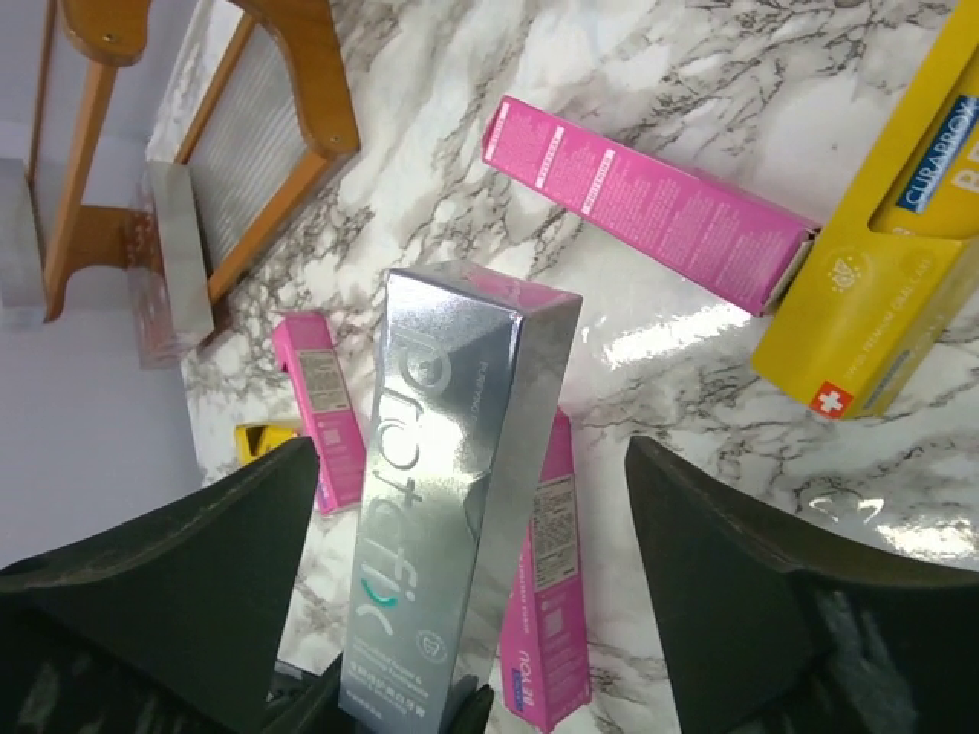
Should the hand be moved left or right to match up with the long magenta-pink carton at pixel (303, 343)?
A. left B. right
A. left
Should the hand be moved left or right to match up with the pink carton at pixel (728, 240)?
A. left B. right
B. right
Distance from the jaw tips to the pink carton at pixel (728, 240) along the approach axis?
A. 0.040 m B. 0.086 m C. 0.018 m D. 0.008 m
B. 0.086 m
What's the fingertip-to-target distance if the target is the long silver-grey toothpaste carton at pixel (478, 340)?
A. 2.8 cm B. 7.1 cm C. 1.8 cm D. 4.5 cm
A. 2.8 cm
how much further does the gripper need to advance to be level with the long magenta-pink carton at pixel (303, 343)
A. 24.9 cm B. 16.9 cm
A. 24.9 cm
